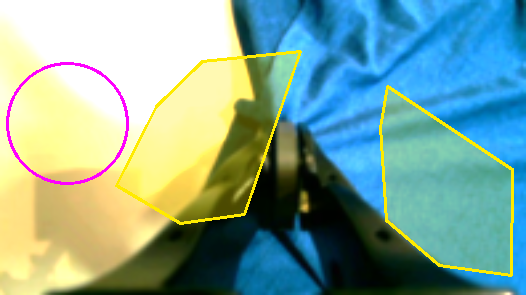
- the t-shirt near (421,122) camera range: 13.5 centimetres
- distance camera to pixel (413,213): 13.4 centimetres
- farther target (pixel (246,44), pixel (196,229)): pixel (246,44)
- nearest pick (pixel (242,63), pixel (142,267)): pixel (142,267)
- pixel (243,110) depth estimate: 13.6 centimetres
